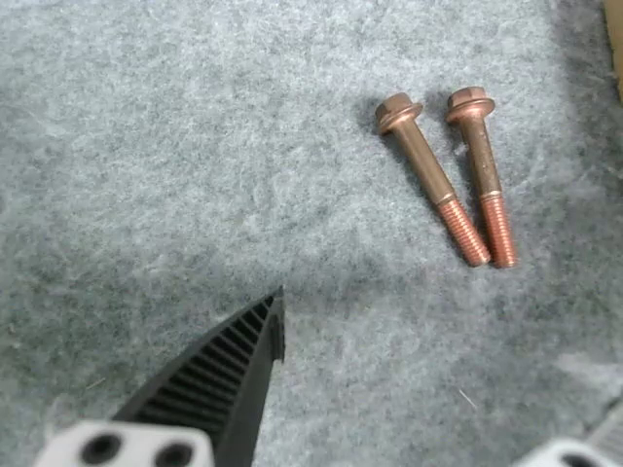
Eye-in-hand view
Q1. I want to know how far the surface at <618, 114> is from the surface at <407, 123>.
A1. 111 millimeters.

Q2. Range to the surface at <381, 197>?
A2. 182 millimeters.

Q3. From the camera's point of view, which is nearer: the surface at <618, 114> or the surface at <421, 354>?
A3. The surface at <421, 354>.

Q4. Depth reading at the surface at <456, 263>?
A4. 176 millimeters.

Q5. need distance the surface at <381, 197> to the surface at <36, 226>
A5. 132 millimeters.

Q6. Camera-to-surface at <36, 226> range?
A6. 161 millimeters.

Q7. How much distance separates the camera from the surface at <91, 203>?
A7. 166 millimeters.

